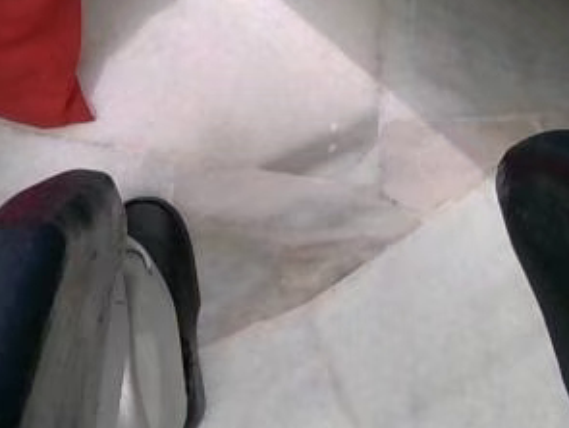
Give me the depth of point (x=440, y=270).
~638mm.
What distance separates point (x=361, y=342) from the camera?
~638mm.
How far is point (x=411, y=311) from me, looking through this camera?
~639mm.
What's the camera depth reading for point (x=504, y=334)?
~648mm.
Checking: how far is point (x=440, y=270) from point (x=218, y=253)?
~176mm.
